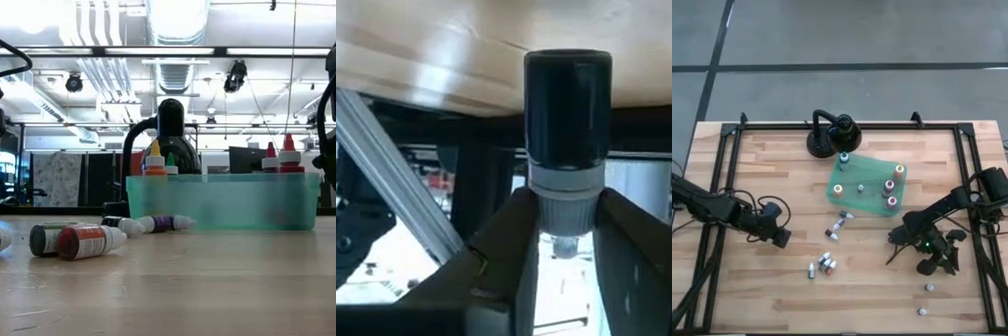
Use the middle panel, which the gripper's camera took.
Measured from the camera, the farther of the spot at (413, 84) and the spot at (571, 158) is the spot at (413, 84).
Going straight from the spot at (584, 121) to the dark-capped food coloring bottle at (567, 138) covers 5 millimeters.
The camera sees the dark-capped food coloring bottle at (567, 138) at a depth of 97 millimeters.
Ranking the spot at (367, 3) and the spot at (483, 192) by depth, the farther comes out as the spot at (483, 192).
Going straight from the spot at (635, 126) to the spot at (571, 158) covers 118 millimeters.
The depth of the spot at (635, 126) exceeds that of the spot at (584, 121) by 110 millimeters.
The camera sees the spot at (598, 137) at a depth of 98 millimeters.
